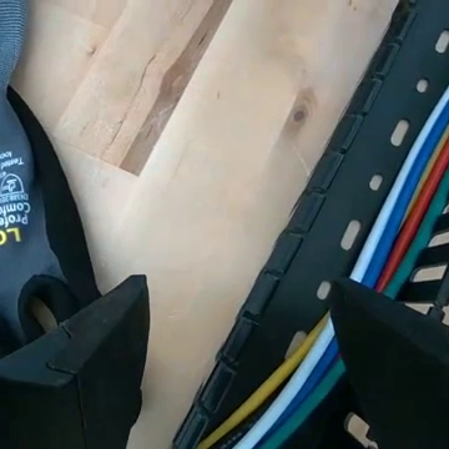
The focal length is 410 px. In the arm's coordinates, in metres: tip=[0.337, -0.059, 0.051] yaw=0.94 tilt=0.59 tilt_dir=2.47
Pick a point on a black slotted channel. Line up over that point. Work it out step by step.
Black slotted channel: pixel (308, 237)
Going straight down, the gripper lands at: (235, 307)
Gap right in the image ~ 0.030 m
Gap up in the image ~ 0.028 m
Image right, in the arm's axes = (cos(yaw), sin(yaw)) = (cos(0.94), sin(0.94)) = (0.590, 0.808)
Image up, in the arm's axes = (-sin(yaw), cos(yaw)) = (-0.808, 0.590)
Move = gap right * image right + gap up * image up = 0.030 * (0.590, 0.808) + 0.028 * (-0.808, 0.590) = (-0.005, 0.041) m
Goal = tip + move = (0.337, -0.059) + (-0.005, 0.041) = (0.332, -0.018) m
Length of the move = sqrt((-0.005)**2 + 0.041**2) = 0.041 m
Lined up before moving (within 0.02 m)? 0.041 >= 0.02, so no
